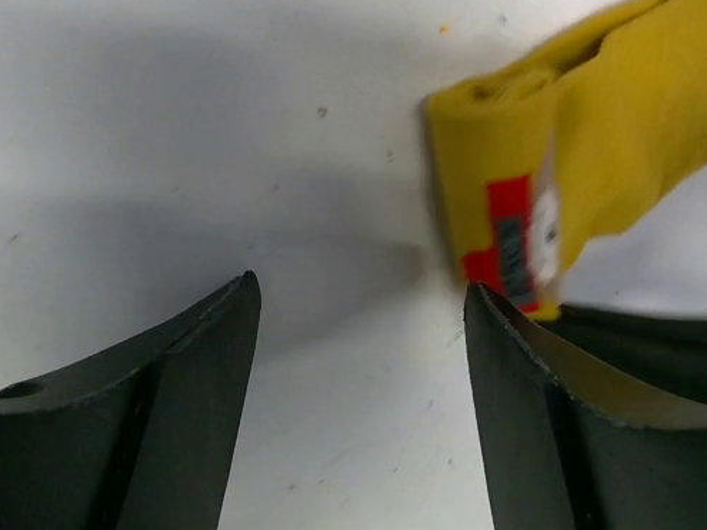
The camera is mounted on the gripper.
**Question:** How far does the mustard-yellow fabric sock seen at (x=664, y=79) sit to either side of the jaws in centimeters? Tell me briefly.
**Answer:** Around 10.5 cm to the right.

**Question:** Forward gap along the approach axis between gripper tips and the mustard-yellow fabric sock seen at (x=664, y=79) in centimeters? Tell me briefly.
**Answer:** 8.5 cm more.

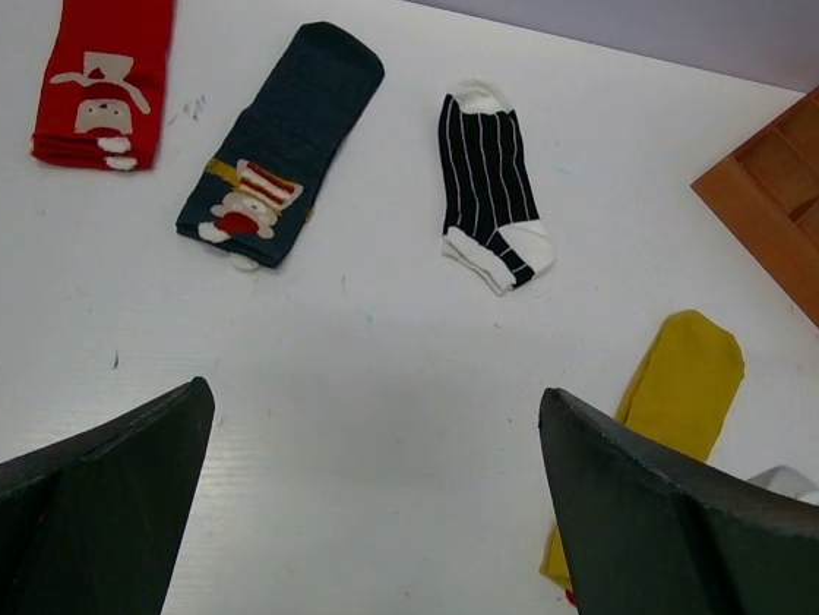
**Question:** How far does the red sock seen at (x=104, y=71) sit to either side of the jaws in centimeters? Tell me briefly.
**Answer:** Around 22.3 cm to the left.

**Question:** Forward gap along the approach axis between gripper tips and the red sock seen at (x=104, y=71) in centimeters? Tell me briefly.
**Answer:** 34.5 cm more.

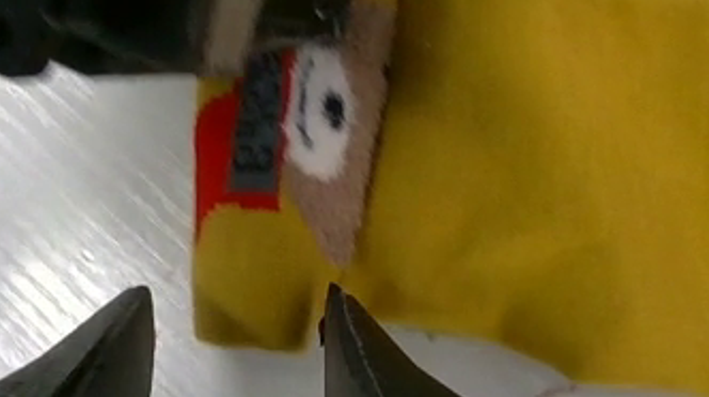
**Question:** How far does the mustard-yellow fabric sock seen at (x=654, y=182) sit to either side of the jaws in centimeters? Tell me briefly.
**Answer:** Around 8.3 cm to the right.

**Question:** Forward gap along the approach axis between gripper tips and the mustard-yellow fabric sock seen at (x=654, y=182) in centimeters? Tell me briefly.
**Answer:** 3.0 cm more.

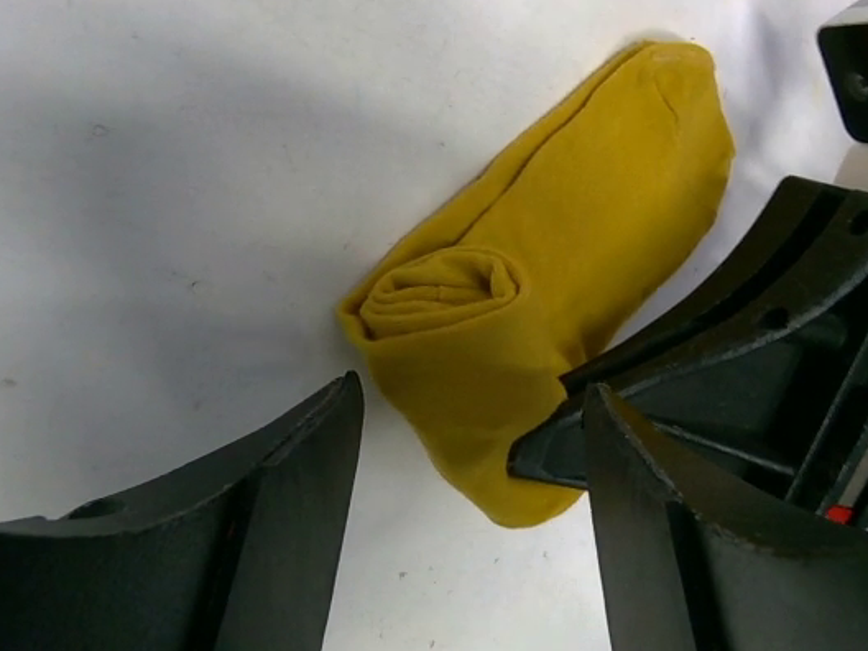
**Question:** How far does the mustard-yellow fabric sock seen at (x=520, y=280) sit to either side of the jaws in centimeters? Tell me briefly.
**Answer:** Around 1.1 cm to the right.

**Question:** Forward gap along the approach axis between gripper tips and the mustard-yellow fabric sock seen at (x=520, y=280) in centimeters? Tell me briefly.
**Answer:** 2.6 cm more.

